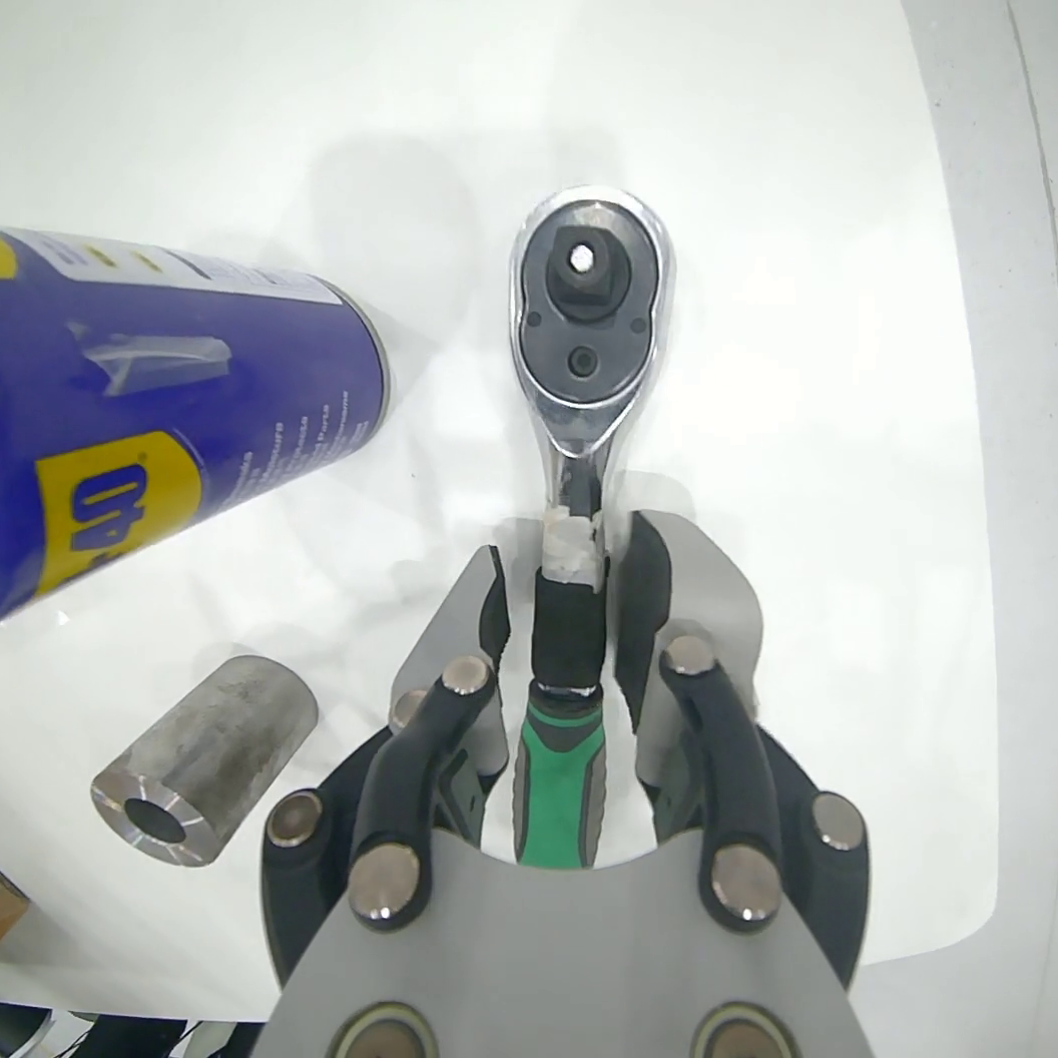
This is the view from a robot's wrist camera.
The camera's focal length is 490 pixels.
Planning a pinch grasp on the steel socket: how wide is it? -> Approx. 36 millimeters
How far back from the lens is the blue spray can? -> Approx. 58 millimeters
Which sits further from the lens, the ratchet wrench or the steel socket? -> The steel socket
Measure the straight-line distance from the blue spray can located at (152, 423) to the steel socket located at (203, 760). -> Approx. 111 millimeters
